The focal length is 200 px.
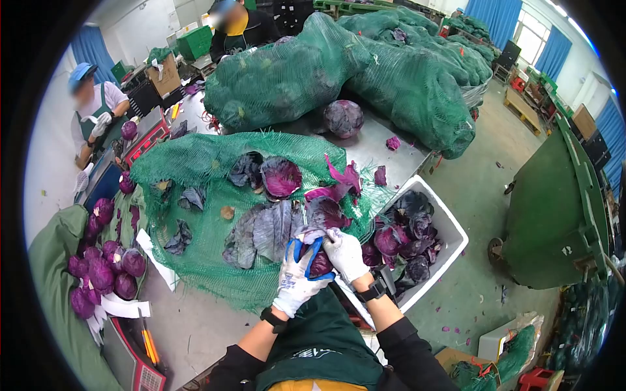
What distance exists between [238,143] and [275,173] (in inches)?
5.83

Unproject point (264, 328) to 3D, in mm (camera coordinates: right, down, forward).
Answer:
(-134, 248, 333)

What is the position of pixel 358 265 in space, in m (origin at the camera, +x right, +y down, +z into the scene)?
(0.056, 0.120, 0.389)

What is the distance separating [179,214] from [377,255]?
2.430ft

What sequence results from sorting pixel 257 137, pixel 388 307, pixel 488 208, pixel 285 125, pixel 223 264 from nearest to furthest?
1. pixel 388 307
2. pixel 223 264
3. pixel 257 137
4. pixel 285 125
5. pixel 488 208

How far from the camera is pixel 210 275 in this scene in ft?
1.307

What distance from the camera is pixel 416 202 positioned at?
947 millimetres

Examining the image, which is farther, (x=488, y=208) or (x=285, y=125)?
(x=488, y=208)

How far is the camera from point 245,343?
0.310 m

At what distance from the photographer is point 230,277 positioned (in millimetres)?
416

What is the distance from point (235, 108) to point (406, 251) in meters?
0.839

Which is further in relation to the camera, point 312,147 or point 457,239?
point 457,239

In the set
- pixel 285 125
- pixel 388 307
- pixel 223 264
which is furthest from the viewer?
pixel 285 125

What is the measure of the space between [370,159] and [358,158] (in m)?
0.039

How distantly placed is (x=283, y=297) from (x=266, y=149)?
394 mm

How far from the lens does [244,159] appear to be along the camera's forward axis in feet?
1.820

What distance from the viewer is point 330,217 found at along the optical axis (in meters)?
0.541

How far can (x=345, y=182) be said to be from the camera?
0.544 m

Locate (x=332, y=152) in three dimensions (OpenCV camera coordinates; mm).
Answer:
(6, -160, 593)

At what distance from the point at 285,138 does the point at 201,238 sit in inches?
14.76

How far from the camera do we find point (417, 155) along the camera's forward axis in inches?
26.29

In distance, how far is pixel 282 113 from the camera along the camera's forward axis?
0.591 meters

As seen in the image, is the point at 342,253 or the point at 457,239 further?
the point at 457,239
